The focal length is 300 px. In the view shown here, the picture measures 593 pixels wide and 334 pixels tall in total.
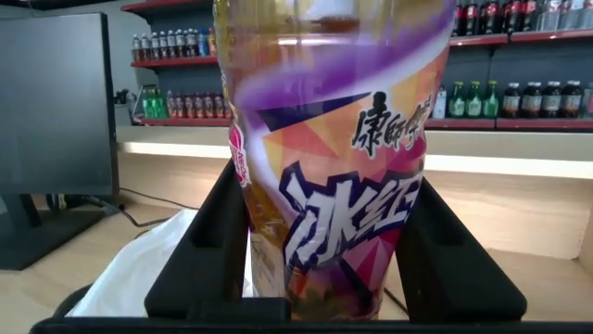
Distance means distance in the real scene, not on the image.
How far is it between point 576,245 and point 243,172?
556 mm

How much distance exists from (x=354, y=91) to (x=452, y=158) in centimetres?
34.6

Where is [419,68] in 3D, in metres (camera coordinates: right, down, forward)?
(0.026, -0.021, 0.062)

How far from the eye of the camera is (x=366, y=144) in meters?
0.067

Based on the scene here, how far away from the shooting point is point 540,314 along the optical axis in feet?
1.153

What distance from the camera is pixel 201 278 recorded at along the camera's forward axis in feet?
0.232

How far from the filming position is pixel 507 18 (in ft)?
4.824

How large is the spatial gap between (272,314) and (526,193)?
1.649 ft

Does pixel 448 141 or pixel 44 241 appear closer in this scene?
pixel 448 141

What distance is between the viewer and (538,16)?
1.428 metres

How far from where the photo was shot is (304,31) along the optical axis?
0.057 metres

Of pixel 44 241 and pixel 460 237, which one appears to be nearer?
pixel 460 237

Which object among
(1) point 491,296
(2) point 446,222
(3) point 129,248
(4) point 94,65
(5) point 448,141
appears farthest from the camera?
(4) point 94,65

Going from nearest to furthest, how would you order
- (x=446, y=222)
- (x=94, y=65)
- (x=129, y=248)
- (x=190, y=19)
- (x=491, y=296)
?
(x=491, y=296), (x=446, y=222), (x=129, y=248), (x=94, y=65), (x=190, y=19)

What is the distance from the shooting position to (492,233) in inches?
18.29

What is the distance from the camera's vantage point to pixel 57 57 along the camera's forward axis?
493 mm

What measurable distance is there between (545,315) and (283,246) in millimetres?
431

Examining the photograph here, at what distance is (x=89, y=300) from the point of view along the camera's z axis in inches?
11.23

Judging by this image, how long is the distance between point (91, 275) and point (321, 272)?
1.702 ft

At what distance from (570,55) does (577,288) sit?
169.0 cm

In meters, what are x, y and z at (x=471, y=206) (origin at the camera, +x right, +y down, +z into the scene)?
(0.276, 0.058, 0.462)

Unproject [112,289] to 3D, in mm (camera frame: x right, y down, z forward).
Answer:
(-183, 124, 311)

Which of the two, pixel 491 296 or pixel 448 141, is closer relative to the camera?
pixel 491 296
